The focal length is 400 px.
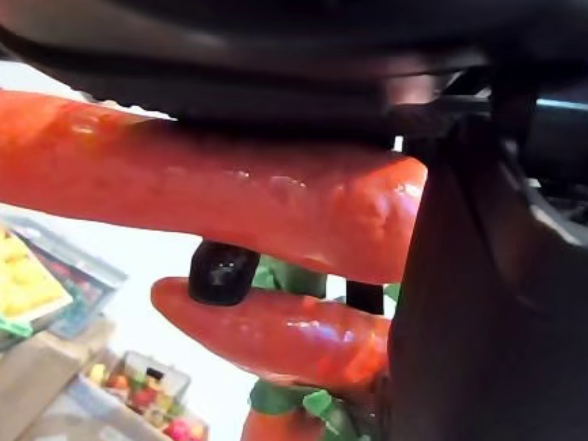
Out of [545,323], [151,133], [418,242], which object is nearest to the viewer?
[545,323]

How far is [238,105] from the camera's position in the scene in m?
0.071

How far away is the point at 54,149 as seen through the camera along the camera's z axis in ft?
0.321

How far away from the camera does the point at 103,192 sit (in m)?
0.097

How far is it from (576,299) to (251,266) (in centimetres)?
7.6

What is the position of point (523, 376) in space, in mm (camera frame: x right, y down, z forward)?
(29, 20, 50)

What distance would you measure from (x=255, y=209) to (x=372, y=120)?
33 mm

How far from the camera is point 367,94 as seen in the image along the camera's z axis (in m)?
0.061

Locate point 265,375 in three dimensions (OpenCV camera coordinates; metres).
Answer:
(-0.007, 0.042, 0.115)

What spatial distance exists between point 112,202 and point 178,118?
26mm

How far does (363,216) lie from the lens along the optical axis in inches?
3.31

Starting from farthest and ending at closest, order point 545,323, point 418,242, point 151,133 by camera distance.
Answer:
point 151,133
point 418,242
point 545,323

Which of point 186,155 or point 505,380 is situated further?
point 186,155

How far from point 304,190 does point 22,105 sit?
0.070 metres

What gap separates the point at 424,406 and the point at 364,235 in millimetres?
34

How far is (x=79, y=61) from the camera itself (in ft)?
0.213

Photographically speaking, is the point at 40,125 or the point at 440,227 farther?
the point at 40,125

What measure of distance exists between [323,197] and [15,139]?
0.234ft

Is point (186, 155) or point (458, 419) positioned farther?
point (186, 155)

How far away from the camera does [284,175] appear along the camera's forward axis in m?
0.088

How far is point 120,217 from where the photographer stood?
0.101m

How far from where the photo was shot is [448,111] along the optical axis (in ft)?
0.224

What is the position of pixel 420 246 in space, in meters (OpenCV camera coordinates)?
(0.022, 0.004, 0.068)
